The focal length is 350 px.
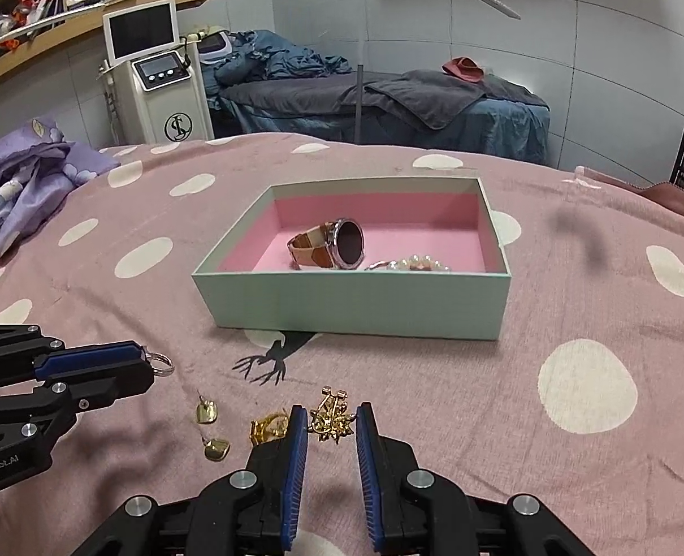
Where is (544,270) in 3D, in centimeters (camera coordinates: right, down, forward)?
(16.0, -1.0, 24.2)

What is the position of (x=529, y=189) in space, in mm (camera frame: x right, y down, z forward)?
(210, -106, 344)

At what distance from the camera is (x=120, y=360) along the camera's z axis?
13.9cm

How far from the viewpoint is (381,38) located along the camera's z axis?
1.592 metres

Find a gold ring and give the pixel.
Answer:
[269,429]

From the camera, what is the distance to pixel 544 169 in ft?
1.371

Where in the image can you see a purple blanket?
(12, 188)

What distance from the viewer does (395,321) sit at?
20.4 cm

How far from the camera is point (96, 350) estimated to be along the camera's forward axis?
13.3 centimetres

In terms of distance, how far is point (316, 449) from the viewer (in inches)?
6.09

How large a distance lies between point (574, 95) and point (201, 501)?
1.478 m

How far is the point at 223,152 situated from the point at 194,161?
5.4cm

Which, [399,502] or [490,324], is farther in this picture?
[490,324]

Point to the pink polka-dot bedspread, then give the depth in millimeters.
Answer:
[617,453], 117 millimeters

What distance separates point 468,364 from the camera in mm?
186

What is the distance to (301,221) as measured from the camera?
34.6 cm

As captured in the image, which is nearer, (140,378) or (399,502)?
(399,502)

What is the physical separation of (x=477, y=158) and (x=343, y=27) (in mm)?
1923

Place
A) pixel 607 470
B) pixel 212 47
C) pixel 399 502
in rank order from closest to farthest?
pixel 399 502, pixel 607 470, pixel 212 47

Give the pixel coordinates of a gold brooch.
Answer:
[330,417]

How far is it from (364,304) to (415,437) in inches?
3.20
